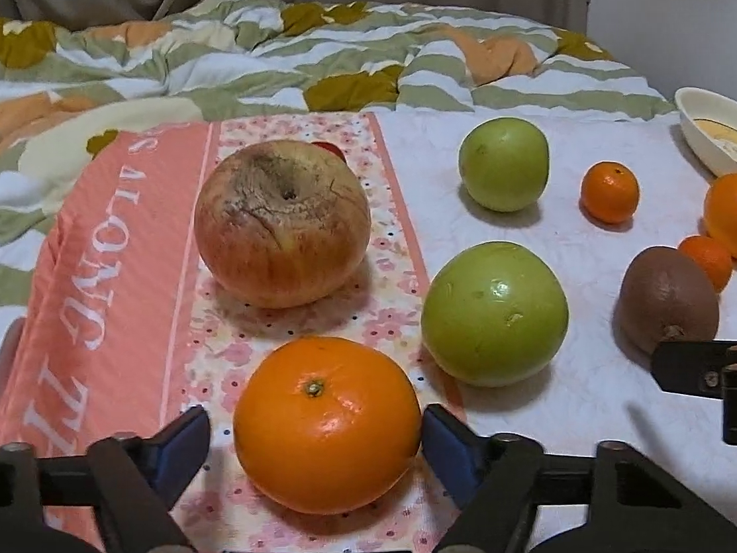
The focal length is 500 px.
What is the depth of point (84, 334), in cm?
20.8
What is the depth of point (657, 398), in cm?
17.9
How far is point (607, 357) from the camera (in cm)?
19.5
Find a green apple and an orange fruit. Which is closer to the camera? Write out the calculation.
Green apple: at (496, 306), depth ≈ 16.1 cm
Orange fruit: at (326, 417), depth ≈ 13.5 cm
Depths: 13.5 < 16.1
Closer: orange fruit
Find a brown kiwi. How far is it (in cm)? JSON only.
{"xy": [669, 301], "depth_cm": 17.1}
